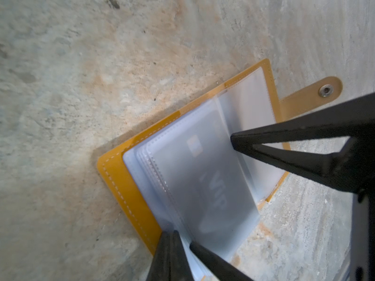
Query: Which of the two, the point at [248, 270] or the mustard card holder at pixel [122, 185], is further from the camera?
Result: the point at [248, 270]
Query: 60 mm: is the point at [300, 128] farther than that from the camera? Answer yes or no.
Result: yes
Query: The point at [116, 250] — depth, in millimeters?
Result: 79 mm
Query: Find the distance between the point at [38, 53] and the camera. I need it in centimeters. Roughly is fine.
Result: 7 cm
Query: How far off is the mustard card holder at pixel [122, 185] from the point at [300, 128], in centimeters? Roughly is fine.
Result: 10 cm
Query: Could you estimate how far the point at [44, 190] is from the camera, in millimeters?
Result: 65 mm
